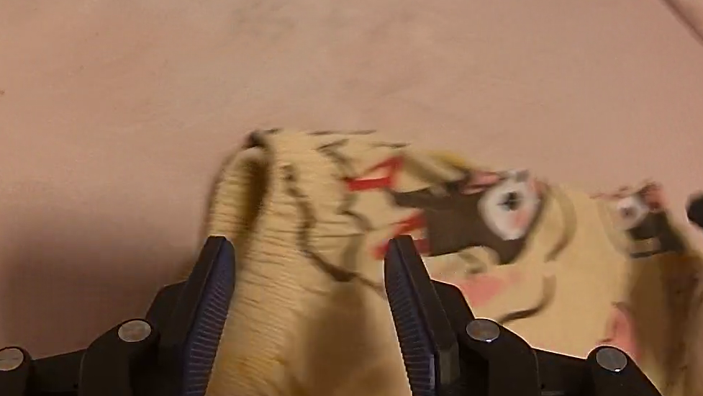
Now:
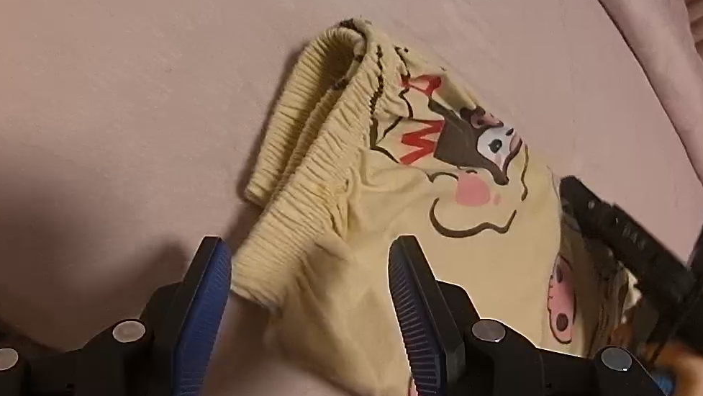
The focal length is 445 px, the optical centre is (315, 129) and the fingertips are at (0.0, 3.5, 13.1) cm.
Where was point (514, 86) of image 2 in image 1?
[522, 98]
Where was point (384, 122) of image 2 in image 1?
[332, 248]
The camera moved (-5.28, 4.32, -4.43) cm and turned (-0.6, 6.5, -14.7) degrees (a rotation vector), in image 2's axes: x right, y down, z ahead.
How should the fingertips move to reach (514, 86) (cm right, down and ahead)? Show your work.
Match in image 1: (522, 98)
Lens distortion: too large to triangulate
Depth ~ 32.9 cm
Right of the camera ~ 15.9 cm
Down from the camera ~ -3.5 cm
From the fingertips = (right, down, depth) - fingertips = (15.9, -3.5, 32.9) - (0.0, 3.5, 13.1) = (15.9, -7.0, 19.8) cm
Between the fingers? no
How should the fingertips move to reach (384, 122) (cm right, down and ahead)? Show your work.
Match in image 1: (332, 248)
Lens distortion: small
Without the rotation = (332, 248) rotated by (0.6, -6.5, 14.7) degrees = (252, 238)
Parallax in x = 252 - 384 = -132 px
Pixels from centre = 252 - 315 = -63 px
Depth = (focal length * move right - pixels from centre * move ahead) / parallax = (445 * (-5.28) - (-63) * (-4.43)) / (-132) = (-2349.6 - 279.09) / (-132) = -2628.69 / (-132) = 19.9 cm
Right of the camera = (x - centre x) * depth / focal length = (384 - 315) * 19.9 / 445 = 3.1 cm
Down from the camera = (y - centre y) * depth / focal length = (122 - 129) * 19.9 / 445 = -0.3 cm
From the fingertips = (right, down, depth) - fingertips = (3.1, -0.3, 19.9) - (0.0, 3.5, 13.1) = (3.1, -3.8, 6.8) cm
Between the fingers? no
